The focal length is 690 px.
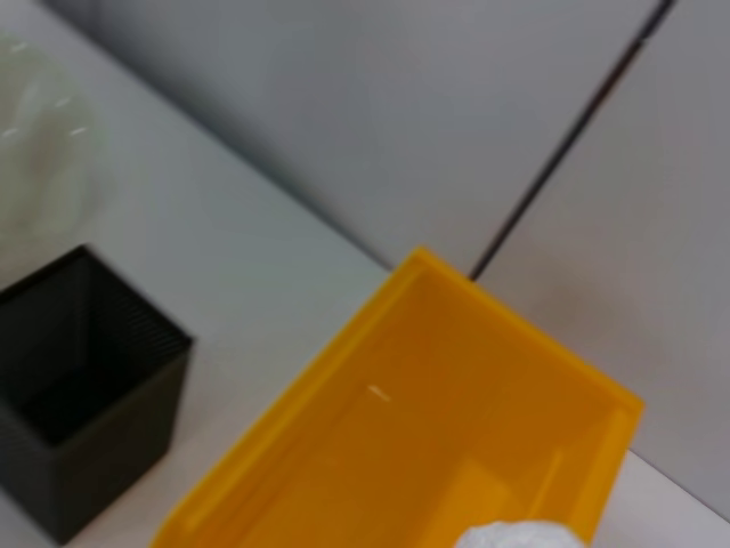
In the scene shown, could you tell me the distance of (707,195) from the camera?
1.256ft

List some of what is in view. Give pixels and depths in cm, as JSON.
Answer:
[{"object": "trash can", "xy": [376, 457], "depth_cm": 41.7}]

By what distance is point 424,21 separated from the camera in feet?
1.369

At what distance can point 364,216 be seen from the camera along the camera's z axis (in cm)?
52.5

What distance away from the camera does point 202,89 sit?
1.793 ft

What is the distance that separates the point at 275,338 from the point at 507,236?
6.64 inches

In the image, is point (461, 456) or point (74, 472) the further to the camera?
point (461, 456)

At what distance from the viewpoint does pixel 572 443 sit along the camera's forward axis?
400mm

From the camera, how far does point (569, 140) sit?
0.407 meters

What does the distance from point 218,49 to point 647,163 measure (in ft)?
1.029

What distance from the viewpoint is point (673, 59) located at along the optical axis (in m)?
0.357

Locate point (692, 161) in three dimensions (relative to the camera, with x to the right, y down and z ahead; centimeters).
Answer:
(17.3, -6.2, 37.8)

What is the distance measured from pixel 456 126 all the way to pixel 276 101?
146mm

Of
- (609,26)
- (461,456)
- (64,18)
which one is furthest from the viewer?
(64,18)

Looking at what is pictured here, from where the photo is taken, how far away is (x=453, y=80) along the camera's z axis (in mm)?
427

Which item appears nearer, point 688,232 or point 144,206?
point 688,232

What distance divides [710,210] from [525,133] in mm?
112

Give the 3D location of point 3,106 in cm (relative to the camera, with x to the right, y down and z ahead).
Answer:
(-25.0, -11.4, 47.3)
